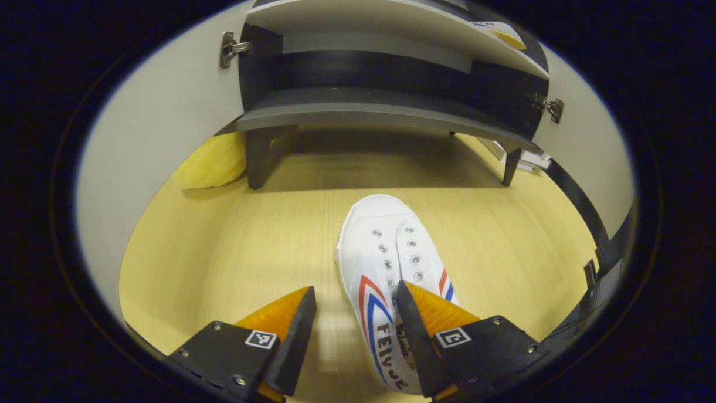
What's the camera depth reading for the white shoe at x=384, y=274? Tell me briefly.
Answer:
0.134 meters, roughly.
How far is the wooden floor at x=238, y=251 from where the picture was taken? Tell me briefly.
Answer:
Maybe 0.167 meters.
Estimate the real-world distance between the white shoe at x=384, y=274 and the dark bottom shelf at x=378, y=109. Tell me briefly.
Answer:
Best guess: 0.169 meters.
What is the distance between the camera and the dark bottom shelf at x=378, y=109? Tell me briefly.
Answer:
About 0.164 meters.
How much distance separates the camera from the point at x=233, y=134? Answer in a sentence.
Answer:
I'd estimate 0.174 meters.
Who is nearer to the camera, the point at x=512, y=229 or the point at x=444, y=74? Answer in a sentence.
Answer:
That's the point at x=512, y=229.
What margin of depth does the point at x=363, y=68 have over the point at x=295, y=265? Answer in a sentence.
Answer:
I'd say 0.141 meters.
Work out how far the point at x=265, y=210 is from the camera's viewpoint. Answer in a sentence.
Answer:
It's about 0.212 meters away.
